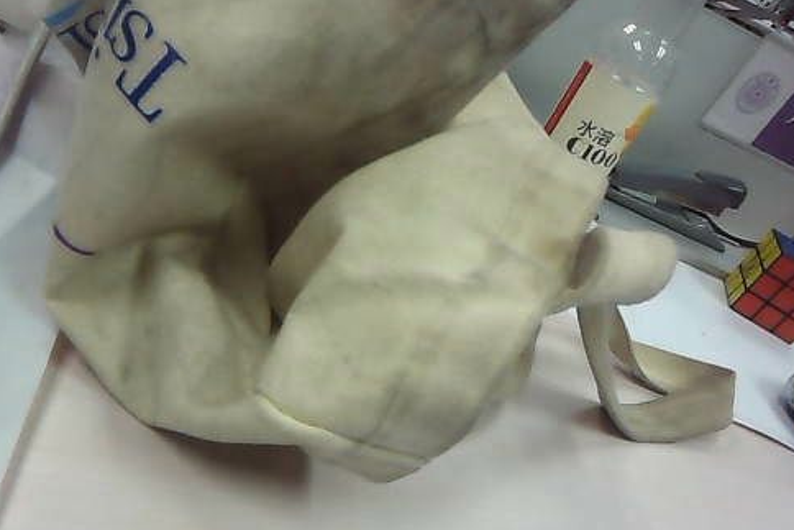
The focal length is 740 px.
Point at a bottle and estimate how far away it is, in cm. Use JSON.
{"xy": [601, 114], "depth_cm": 57.0}
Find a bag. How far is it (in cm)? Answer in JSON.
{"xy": [317, 260], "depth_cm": 25.0}
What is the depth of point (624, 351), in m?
0.463
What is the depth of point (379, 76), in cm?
21.9
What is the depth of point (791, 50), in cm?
64.0
